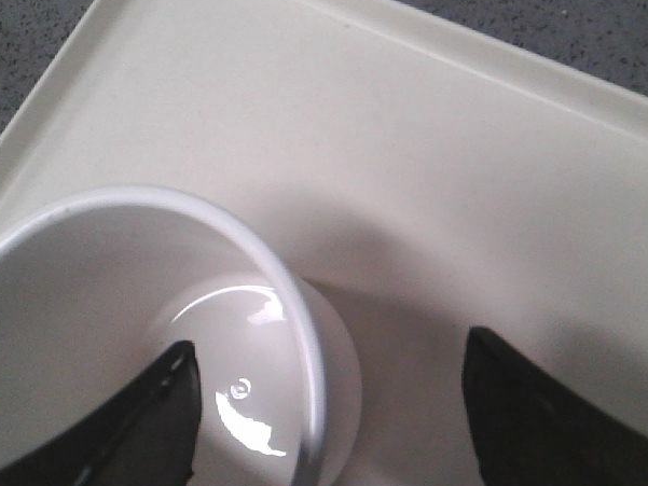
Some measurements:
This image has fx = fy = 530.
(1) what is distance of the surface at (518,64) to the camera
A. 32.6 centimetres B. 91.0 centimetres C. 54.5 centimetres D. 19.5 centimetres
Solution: D.
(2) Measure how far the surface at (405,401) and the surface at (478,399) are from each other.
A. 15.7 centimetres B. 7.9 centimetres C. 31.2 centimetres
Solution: B.
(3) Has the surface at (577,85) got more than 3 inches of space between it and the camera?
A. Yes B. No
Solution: A.
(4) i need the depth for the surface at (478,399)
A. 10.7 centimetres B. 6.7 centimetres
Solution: A.
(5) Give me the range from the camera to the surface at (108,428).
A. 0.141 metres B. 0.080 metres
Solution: B.
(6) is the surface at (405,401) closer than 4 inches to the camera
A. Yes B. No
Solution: B.
